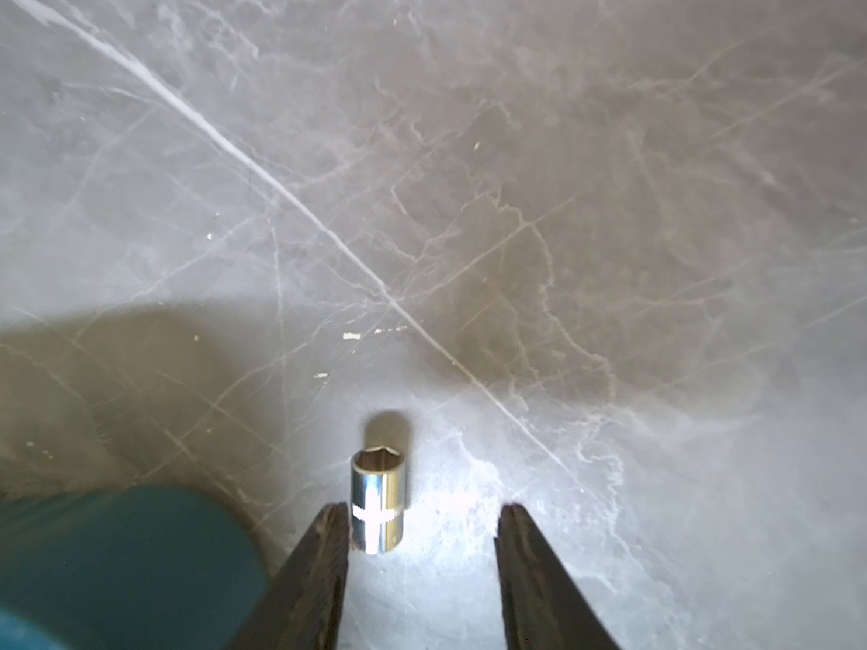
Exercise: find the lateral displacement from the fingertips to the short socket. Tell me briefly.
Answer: 1.1 centimetres left, roughly.
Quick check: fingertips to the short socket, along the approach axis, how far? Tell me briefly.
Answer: Approx. 2.9 centimetres.
